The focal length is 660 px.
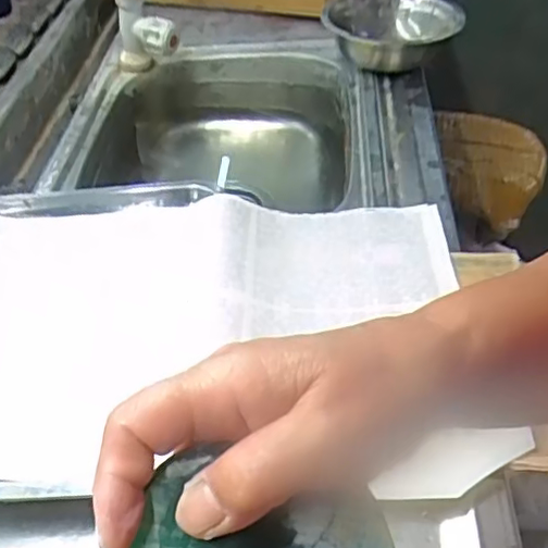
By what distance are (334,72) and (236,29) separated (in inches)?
8.41

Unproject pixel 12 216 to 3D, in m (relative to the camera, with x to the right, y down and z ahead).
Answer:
(-0.249, -0.050, 0.632)

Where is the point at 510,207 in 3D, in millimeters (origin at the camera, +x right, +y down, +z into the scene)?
(376, -94, 1138)

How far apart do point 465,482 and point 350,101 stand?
0.566 m

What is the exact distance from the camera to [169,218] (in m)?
0.586

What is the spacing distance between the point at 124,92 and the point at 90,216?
1.115 ft

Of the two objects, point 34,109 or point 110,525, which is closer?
point 110,525

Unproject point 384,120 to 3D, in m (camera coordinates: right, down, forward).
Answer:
(0.116, -0.156, 0.774)

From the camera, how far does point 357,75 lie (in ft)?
2.907

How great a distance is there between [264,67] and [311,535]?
2.774 feet

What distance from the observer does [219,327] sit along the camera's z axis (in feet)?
1.588

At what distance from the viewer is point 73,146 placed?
0.770 meters

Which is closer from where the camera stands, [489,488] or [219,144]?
[489,488]

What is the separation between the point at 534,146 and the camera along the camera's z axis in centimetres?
125.4

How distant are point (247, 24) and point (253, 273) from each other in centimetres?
62.9

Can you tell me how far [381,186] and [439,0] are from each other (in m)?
0.347

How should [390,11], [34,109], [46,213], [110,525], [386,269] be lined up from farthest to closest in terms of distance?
[390,11] → [34,109] → [46,213] → [386,269] → [110,525]

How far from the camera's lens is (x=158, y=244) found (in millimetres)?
546

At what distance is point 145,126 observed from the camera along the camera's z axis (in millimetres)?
966

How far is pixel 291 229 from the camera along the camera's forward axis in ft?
1.969

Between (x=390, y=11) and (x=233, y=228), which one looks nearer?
(x=233, y=228)

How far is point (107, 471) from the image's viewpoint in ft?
0.636

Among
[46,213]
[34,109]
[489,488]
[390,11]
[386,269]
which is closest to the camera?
[489,488]
